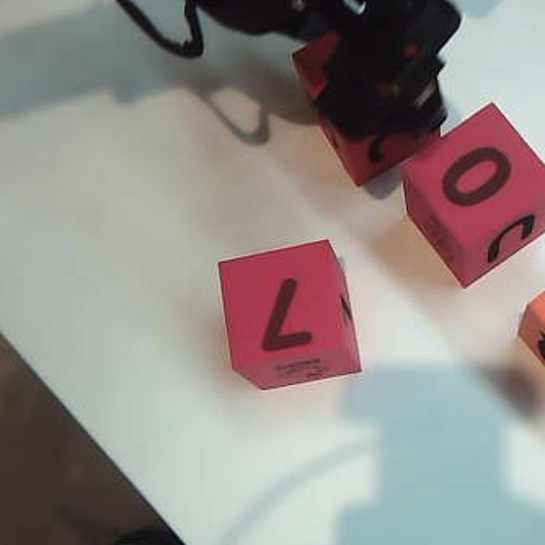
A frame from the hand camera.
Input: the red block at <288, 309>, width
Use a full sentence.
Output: For the red block at <288, 309>, the width is 5.4 cm.
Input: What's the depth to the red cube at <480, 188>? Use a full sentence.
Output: From the lens, the red cube at <480, 188> is about 32.2 cm away.
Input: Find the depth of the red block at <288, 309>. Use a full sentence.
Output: The z-distance from the camera to the red block at <288, 309> is 31.9 cm.
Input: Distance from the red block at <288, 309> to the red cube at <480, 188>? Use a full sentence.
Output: As the crow flies, the red cube at <480, 188> to the red block at <288, 309> is 9.8 cm.
